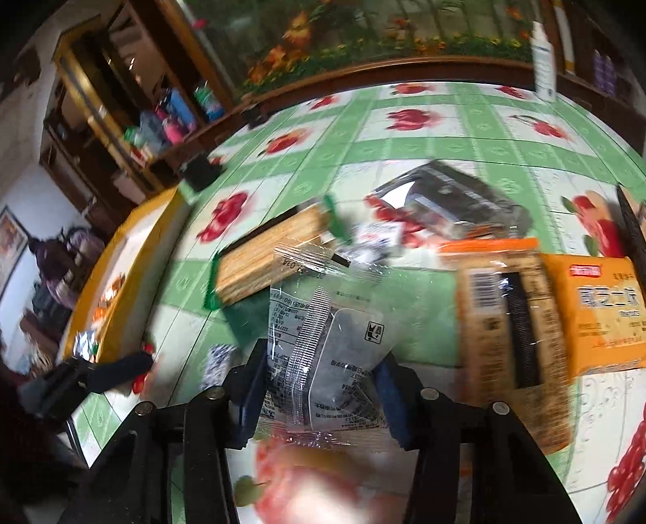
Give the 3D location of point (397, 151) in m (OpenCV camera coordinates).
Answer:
(0.081, -0.121, 0.246)

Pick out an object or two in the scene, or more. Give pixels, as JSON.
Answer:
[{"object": "clear plastic packet", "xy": [323, 340]}]

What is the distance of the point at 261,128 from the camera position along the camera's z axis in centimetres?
51.8

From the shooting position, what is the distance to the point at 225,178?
377mm

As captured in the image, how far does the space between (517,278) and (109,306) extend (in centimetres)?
42.8

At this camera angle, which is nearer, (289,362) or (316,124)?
(289,362)

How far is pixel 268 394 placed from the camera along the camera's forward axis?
0.318ft

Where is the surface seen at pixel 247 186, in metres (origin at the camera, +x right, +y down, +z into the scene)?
(-0.101, -0.102, 0.317)

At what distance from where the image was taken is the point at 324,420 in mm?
95

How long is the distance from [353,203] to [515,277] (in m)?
0.144

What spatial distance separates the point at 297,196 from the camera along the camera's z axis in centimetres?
25.1

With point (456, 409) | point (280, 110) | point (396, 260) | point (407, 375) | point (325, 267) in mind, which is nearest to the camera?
point (456, 409)

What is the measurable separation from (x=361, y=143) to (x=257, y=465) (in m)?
0.327

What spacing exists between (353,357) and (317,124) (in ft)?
1.332

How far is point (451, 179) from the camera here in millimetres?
154

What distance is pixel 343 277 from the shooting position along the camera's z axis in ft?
0.372

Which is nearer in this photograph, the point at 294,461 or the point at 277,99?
the point at 294,461

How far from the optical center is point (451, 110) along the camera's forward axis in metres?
0.286
